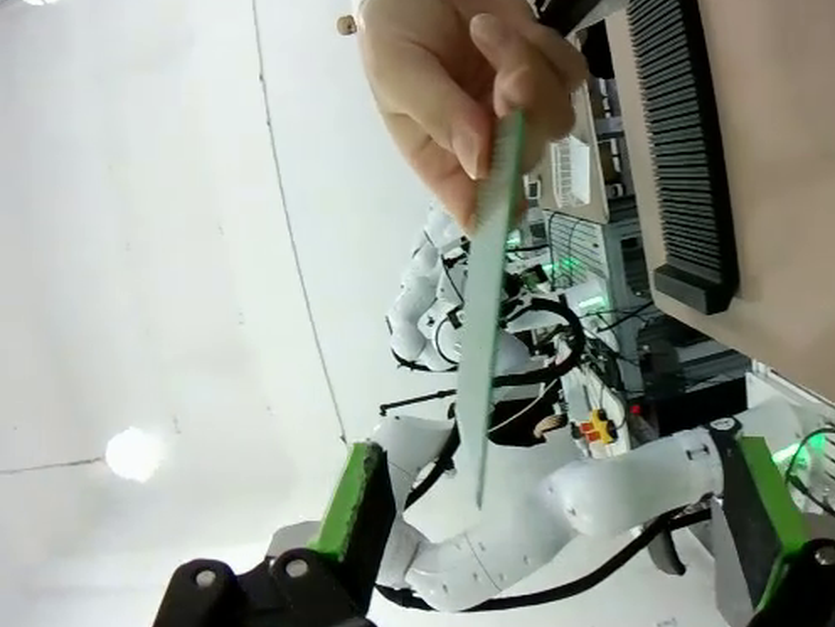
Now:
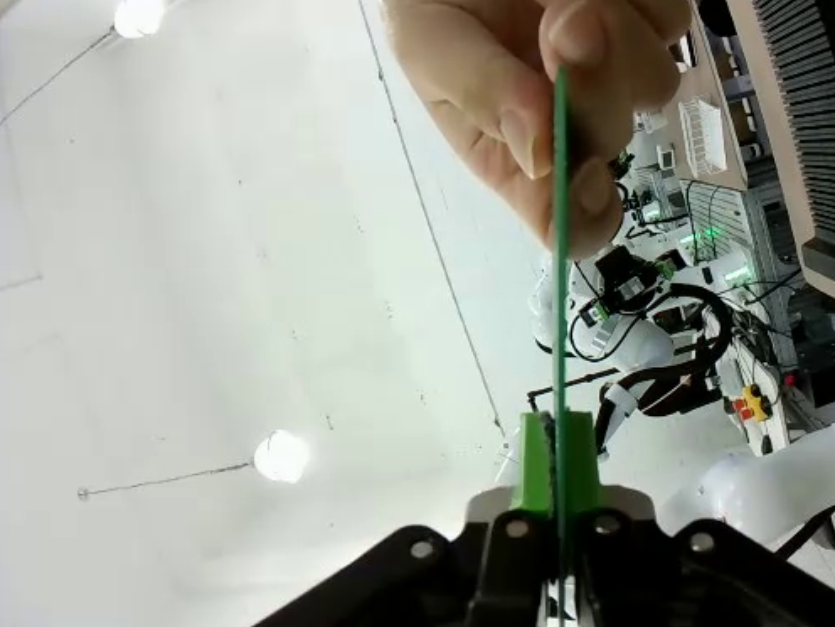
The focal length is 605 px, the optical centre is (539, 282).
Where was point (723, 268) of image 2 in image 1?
[577, 296]
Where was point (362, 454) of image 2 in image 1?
[208, 460]
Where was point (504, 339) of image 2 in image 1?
[355, 355]
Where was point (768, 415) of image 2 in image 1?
[613, 438]
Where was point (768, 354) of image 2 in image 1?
[616, 380]
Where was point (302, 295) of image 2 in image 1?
[159, 292]
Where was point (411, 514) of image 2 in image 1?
[255, 525]
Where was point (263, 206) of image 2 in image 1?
[131, 196]
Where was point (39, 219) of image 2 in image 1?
out of view
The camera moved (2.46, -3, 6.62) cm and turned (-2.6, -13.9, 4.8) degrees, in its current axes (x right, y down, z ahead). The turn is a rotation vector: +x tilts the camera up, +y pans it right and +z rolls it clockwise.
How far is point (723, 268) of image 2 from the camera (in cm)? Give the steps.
Same point in image 1: (577, 296)
Lens distortion: small
With the camera's turn undone = (577, 296) rotated by (2.6, 13.9, -4.8) degrees = (729, 259)
Shift in y = 259 − 268 = -9 px, too small to triangulate
Depth by eye ≈ 188.1 cm
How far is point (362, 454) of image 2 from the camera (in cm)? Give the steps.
Same point in image 1: (208, 460)
Lens distortion: too large to triangulate
Depth by eye ≈ 575.5 cm
